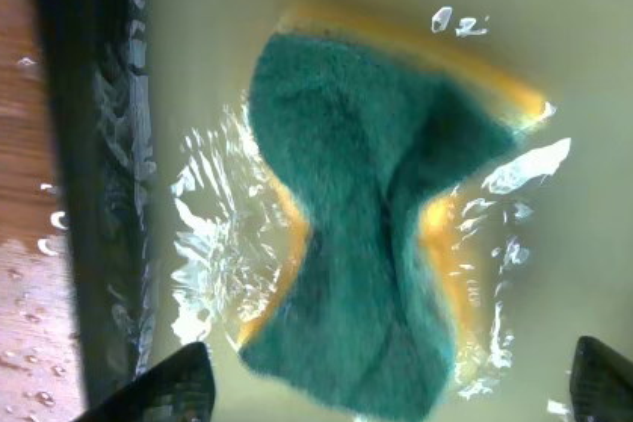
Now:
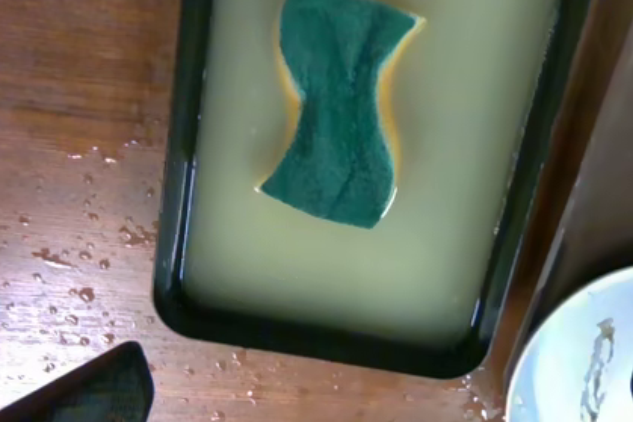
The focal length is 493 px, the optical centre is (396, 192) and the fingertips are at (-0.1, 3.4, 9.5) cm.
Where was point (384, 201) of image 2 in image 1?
[438, 390]
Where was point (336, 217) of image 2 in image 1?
[359, 406]
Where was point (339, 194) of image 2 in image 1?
[363, 377]
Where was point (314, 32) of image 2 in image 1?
[319, 138]
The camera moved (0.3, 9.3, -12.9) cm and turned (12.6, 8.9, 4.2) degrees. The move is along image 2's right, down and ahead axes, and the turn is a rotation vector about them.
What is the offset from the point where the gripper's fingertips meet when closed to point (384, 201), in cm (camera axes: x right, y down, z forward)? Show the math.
Match in image 1: (438, 390)
Lens distortion: small
Corrected for the turn = (438, 390) rotated by (-12.6, -8.9, -4.2) degrees = (382, 528)
Disparity in y = 528 - 201 = 327 px
Pixels from centre = 528 - 192 = 336 px
Depth = (focal length × move down - pixels from centre × move ahead) / disparity = (493 × 9.3 - 336 × (-12.9)) / 327 = (4584.9 - (-4334.4)) / 327 = 8919.3 / 327 = 27.3 cm
Right of the camera = (x - centre x) × depth / focal length = (384 - 396) × 27.3 / 493 = -0.7 cm
Down from the camera = (y - centre y) × depth / focal length = (201 - 192) × 27.3 / 493 = 0.5 cm
From the fingertips = (right, down, depth) - fingertips = (-0.7, 0.5, 27.3) - (-0.1, 3.4, 9.5) = (-0.6, -2.9, 17.8) cm
Between the fingers? no
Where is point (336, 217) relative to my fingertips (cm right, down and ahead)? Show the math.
Match in image 1: (359, 406)
Lens distortion: small
Corrected for the turn = (359, 406) rotated by (-12.6, -8.9, -4.2) degrees = (293, 564)
Disparity in y = 564 - 217 = 347 px
Pixels from centre = 564 - 192 = 372 px
Depth = (focal length × move down - pixels from centre × move ahead) / disparity = (493 × 9.3 - 372 × (-12.9)) / 347 = (4584.9 - (-4798.8)) / 347 = 9383.7 / 347 = 27.0 cm
Right of the camera = (x - centre x) × depth / focal length = (336 - 396) × 27.0 / 493 = -3.3 cm
Down from the camera = (y - centre y) × depth / focal length = (217 - 192) × 27.0 / 493 = 1.4 cm
From the fingertips = (right, down, depth) - fingertips = (-3.3, 1.4, 27.0) - (-0.1, 3.4, 9.5) = (-3.2, -2.0, 17.5) cm
Between the fingers? no
